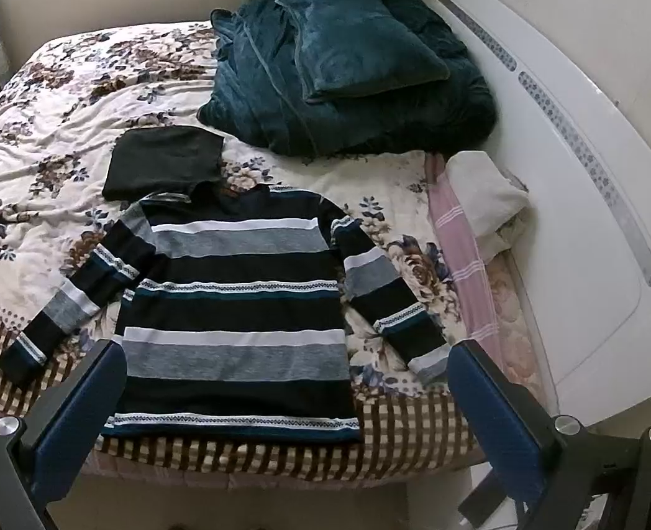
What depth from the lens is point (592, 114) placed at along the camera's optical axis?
0.686 meters

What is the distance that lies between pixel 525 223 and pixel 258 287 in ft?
2.285

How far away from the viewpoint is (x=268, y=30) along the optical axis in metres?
1.136

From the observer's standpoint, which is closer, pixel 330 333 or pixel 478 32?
pixel 330 333

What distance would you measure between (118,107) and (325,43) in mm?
697

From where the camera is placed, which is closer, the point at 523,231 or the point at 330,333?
the point at 330,333

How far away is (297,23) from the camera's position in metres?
1.114

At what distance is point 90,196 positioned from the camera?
83.4 centimetres

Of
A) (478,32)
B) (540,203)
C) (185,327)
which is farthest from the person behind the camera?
(478,32)

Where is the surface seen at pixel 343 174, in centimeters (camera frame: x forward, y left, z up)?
(101.2, -5.1, 24.2)

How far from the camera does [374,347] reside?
0.740 m

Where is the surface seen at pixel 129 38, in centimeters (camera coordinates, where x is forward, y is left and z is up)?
(131.7, 86.1, 99.9)

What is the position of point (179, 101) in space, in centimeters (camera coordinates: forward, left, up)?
(108.9, 46.9, 52.6)

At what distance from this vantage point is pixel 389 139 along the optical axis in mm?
1045

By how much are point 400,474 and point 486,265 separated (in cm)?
55.0

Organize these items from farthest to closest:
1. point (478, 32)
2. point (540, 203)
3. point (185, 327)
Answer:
1. point (478, 32)
2. point (540, 203)
3. point (185, 327)

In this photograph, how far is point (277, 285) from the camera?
76.9 cm

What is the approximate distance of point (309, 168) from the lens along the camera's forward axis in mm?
1007

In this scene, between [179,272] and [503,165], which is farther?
[503,165]

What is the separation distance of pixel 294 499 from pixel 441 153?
1.103 m

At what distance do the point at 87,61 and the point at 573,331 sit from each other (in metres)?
1.894

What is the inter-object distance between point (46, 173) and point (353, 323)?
927 mm

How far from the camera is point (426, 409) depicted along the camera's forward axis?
68.7 cm
